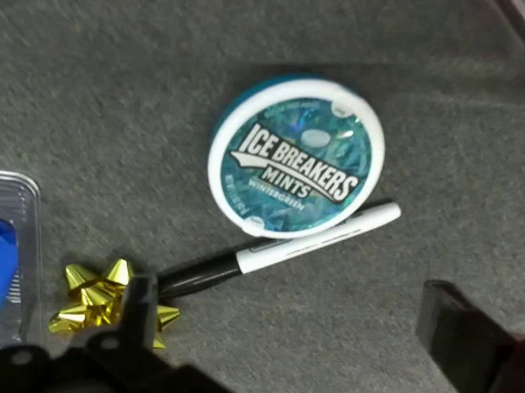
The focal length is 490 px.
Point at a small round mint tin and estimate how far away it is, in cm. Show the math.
Position in the image: (297, 150)
Endpoints: (208, 157), (383, 157)
Apparent span = 383 - 208 = 175 px
Physical span ≈ 7.7 cm
Distance from the camera = focal length * physical span / apparent span = 490 * 7.7 / 175 = 21.6 cm
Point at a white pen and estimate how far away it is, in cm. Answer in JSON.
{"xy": [187, 279], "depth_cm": 27.4}
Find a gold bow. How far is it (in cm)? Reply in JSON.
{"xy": [91, 311], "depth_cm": 26.4}
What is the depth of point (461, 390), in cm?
13.6
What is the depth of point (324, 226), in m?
0.24
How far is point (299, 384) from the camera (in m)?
0.34
